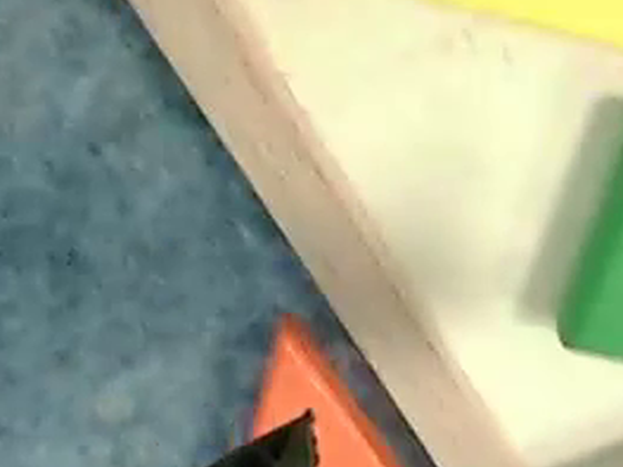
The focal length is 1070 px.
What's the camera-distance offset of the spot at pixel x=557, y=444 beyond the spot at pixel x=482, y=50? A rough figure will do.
3 cm

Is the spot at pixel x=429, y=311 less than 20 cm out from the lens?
Yes

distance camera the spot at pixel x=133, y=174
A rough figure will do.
15 cm

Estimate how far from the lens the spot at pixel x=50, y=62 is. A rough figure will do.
14 cm

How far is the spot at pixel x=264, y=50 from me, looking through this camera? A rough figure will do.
14 cm

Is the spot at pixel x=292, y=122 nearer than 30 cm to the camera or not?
Yes

